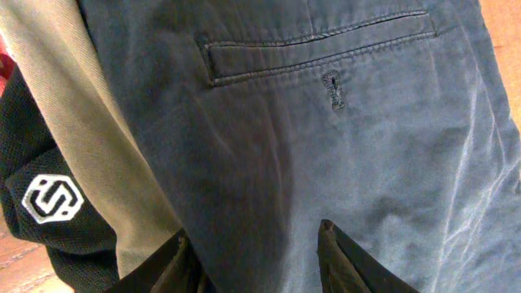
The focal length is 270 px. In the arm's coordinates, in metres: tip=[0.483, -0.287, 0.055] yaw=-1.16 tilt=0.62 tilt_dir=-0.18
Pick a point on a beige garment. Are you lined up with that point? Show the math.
Beige garment: pixel (49, 98)
Where the gripper would land if lowered straight down: (247, 235)
Gap right in the picture ≈ -0.070 m
Gap up in the picture ≈ 0.049 m
Picture right, in the arm's axes = (cos(yaw), sin(yaw)) = (cos(-1.16), sin(-1.16)) = (0.399, -0.917)
Picture up, in the arm's axes = (-sin(yaw), cos(yaw)) = (0.917, 0.399)
Move = gap right × picture right + gap up × picture up = -0.070 × (0.399, -0.917) + 0.049 × (0.917, 0.399) = (0.017, 0.084) m
Target = tip + move = (0.483, -0.287) + (0.017, 0.084) = (0.500, -0.203) m
Distance to move = √(0.017² + 0.084²) = 0.086 m
Lined up (within 0.02 m)? 0.086 ≥ 0.02, so no
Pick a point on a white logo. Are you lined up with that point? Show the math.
White logo: pixel (49, 199)
Where the gripper would land if lowered straight down: (247, 235)
Gap right in the picture ≈ -0.071 m
Gap up in the picture ≈ 0.015 m
Picture right, in the arm's axes = (cos(yaw), sin(yaw)) = (cos(-1.16), sin(-1.16)) = (0.399, -0.917)
Picture up, in the arm's axes = (-sin(yaw), cos(yaw)) = (0.917, 0.399)
Move = gap right × picture right + gap up × picture up = -0.071 × (0.399, -0.917) + 0.015 × (0.917, 0.399) = (-0.015, 0.071) m
Target = tip + move = (0.483, -0.287) + (-0.015, 0.071) = (0.468, -0.216) m
Distance to move = √((-0.015)² + 0.071²) = 0.073 m
Lined up (within 0.02 m)? 0.073 ≥ 0.02, so no
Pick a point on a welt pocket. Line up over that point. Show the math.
Welt pocket: pixel (317, 49)
Where the gripper would land if lowered straight down: (247, 235)
Gap right in the picture ≈ 0.035 m
Gap up in the picture ≈ 0.083 m
Picture right, in the arm's axes = (cos(yaw), sin(yaw)) = (cos(-1.16), sin(-1.16)) = (0.399, -0.917)
Picture up, in the arm's axes = (-sin(yaw), cos(yaw)) = (0.917, 0.399)
Move = gap right × picture right + gap up × picture up = 0.035 × (0.399, -0.917) + 0.083 × (0.917, 0.399) = (0.090, 0.001) m
Target = tip + move = (0.483, -0.287) + (0.090, 0.001) = (0.573, -0.286) m
Distance to move = √(0.090² + 0.001²) = 0.090 m
Already lined up (within 0.02 m)? 0.090 ≥ 0.02, so no
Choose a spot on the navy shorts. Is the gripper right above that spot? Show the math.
Navy shorts: pixel (309, 146)
Where the gripper would land if lowered straight down: (247, 235)
Gap right in the picture ≈ 0.032 m
Gap up in the picture ≈ 0.036 m
Picture right, in the arm's axes = (cos(yaw), sin(yaw)) = (cos(-1.16), sin(-1.16)) = (0.399, -0.917)
Picture up, in the arm's axes = (-sin(yaw), cos(yaw)) = (0.917, 0.399)
Move = gap right × picture right + gap up × picture up = 0.032 × (0.399, -0.917) + 0.036 × (0.917, 0.399) = (0.046, -0.015) m
Target = tip + move = (0.483, -0.287) + (0.046, -0.015) = (0.529, -0.302) m
Distance to move = √(0.046² + (-0.015)²) = 0.048 m
Lined up (within 0.02 m)? 0.048 ≥ 0.02, so no
